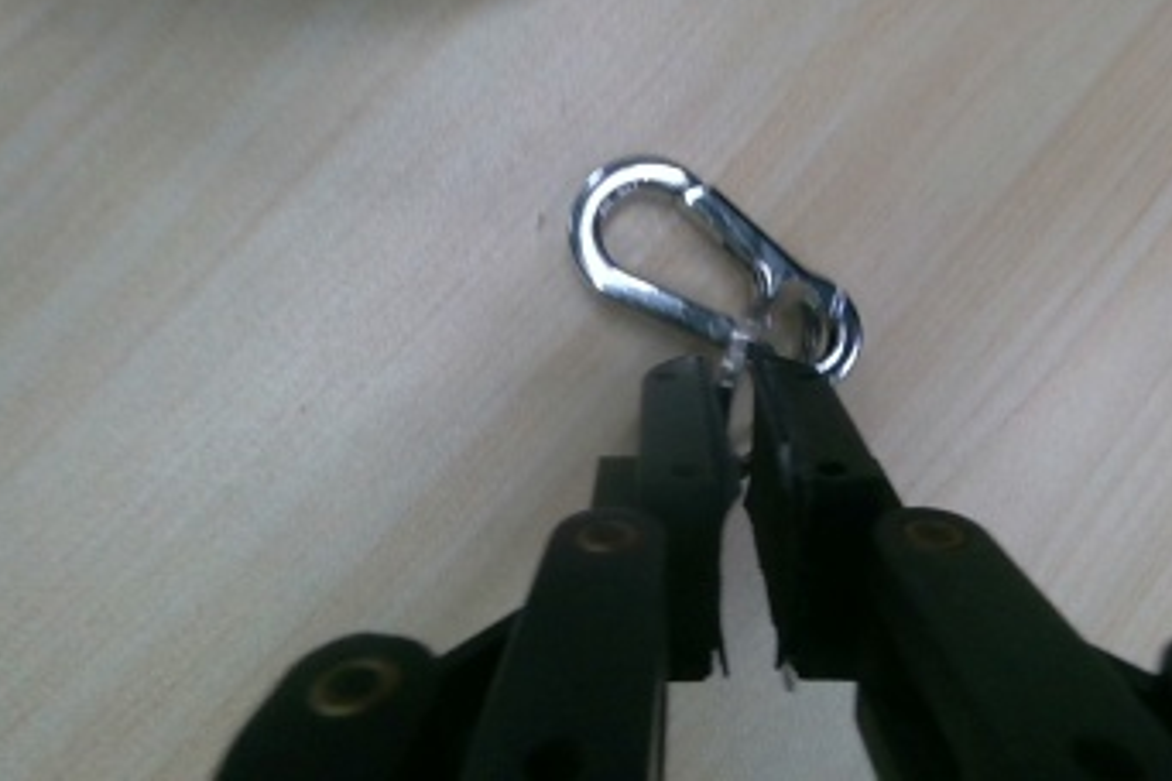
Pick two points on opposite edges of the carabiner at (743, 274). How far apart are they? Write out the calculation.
Real size ≈ 4.9 cm
Endpoints: (578, 202), (858, 324)
Size in pixels = √((858 - 578)² + (324 - 202)²) = 305 px
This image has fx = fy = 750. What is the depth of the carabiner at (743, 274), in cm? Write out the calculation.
Distance from the camera = focal length × real size / size in pixels = 750 × 4.9 / 305 = 12.0 cm
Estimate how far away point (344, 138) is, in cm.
10.9
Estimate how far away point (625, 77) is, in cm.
11.6
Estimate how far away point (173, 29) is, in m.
0.104
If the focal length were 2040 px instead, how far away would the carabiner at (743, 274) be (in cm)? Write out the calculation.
Distance from the camera = focal length × real size / size in pixels = 2040 × 4.9 / 305 = 32.8 cm
